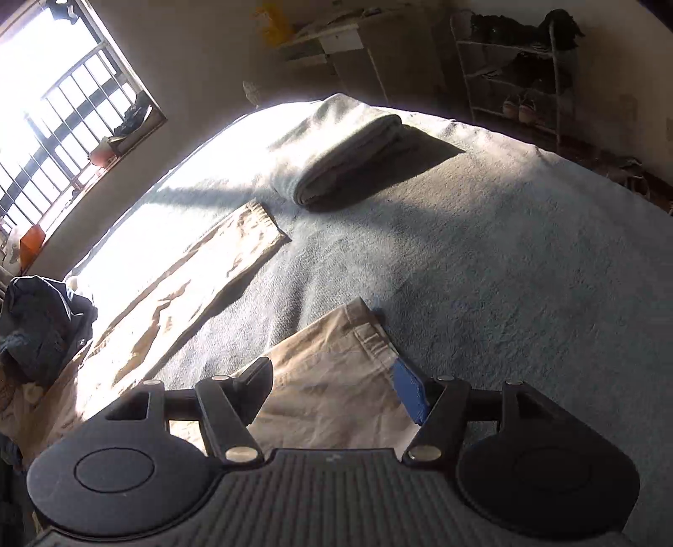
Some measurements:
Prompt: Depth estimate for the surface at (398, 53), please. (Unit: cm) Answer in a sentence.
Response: Relative to the camera, the surface at (398, 53) sits at a depth of 102.1cm.

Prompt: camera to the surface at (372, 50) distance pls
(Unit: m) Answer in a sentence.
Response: The distance from the camera to the surface at (372, 50) is 0.978m.

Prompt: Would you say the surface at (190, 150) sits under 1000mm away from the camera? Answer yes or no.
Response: no

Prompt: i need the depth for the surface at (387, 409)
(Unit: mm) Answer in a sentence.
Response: The range from the camera to the surface at (387, 409) is 252mm.

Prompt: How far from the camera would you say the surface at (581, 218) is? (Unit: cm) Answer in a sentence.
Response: The surface at (581, 218) sits 29.1cm from the camera.

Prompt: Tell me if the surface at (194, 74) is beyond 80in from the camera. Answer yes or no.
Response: no

